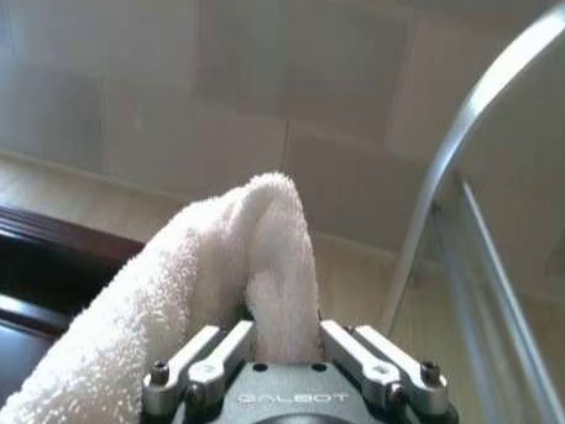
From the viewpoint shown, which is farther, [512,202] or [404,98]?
[404,98]

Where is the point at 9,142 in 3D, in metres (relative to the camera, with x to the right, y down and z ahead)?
(-0.955, -0.181, 1.340)

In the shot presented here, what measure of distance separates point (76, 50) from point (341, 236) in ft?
3.062

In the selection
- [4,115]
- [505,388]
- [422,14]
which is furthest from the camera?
[4,115]

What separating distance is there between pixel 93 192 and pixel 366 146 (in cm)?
90.0

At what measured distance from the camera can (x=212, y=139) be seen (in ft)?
4.047

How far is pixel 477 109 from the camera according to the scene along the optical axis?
743 millimetres

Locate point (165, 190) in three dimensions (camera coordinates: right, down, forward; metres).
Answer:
(-0.400, -0.055, 1.347)

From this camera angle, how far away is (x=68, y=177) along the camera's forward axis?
1.347 m

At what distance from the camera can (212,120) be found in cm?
120.3

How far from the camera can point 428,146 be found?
115.0 centimetres

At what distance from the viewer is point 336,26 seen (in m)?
1.041

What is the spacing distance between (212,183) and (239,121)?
0.659 ft

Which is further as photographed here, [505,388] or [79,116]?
[79,116]

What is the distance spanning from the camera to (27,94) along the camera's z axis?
1.237m

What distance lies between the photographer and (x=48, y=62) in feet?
3.864

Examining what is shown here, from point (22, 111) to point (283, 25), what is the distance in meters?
0.902

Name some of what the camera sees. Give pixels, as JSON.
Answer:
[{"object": "towel", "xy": [213, 266]}]
